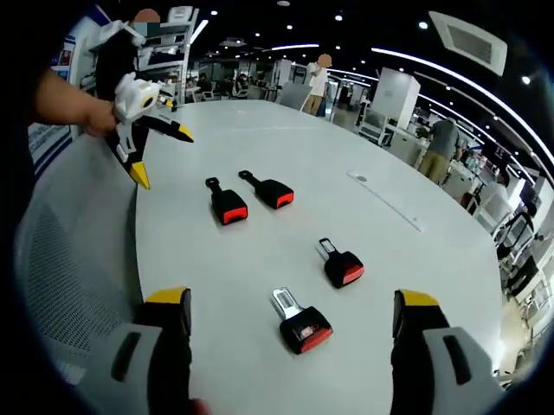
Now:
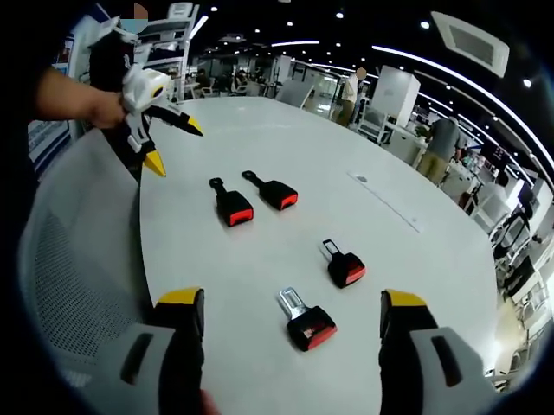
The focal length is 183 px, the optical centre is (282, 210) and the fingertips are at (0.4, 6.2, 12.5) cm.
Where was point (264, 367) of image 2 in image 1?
[256, 369]
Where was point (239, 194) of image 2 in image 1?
[234, 192]
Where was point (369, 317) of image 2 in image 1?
[367, 319]
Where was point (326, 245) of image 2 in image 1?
[323, 244]
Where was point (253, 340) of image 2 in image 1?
[245, 341]
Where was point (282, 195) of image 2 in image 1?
[278, 194]
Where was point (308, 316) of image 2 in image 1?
[302, 317]
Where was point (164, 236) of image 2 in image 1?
[158, 236]
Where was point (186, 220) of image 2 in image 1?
[180, 219]
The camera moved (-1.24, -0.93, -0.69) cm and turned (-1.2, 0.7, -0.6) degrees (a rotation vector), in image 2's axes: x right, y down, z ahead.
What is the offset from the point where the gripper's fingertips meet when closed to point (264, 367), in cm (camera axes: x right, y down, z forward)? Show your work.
Same point in image 1: (256, 369)
Lens distortion: too large to triangulate
Estimated depth ≈ 15.1 cm
Right of the camera ≈ -2.1 cm
Down from the camera ≈ 17.9 cm
Offset = (right, down, depth) - fingertips = (-2.1, 17.9, 15.1) - (0.4, 6.2, 12.5) = (-2.5, 11.7, 2.6) cm
Would closing now pinch that exact spot? no
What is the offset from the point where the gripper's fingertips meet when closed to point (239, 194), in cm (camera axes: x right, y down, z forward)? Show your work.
Same point in image 1: (234, 192)
Lens distortion: small
Without the rotation = (234, 192) rotated by (1.2, -0.7, 0.6) degrees = (232, 188)
Parallax in x = 232 - 239 = -7 px, too small to triangulate
Estimated depth ≈ 33.5 cm
Right of the camera ≈ -8.1 cm
Down from the camera ≈ -3.1 cm
Offset = (right, down, depth) - fingertips = (-8.1, -3.1, 33.5) - (0.4, 6.2, 12.5) = (-8.5, -9.3, 21.0) cm
Would closing now pinch that exact spot? no
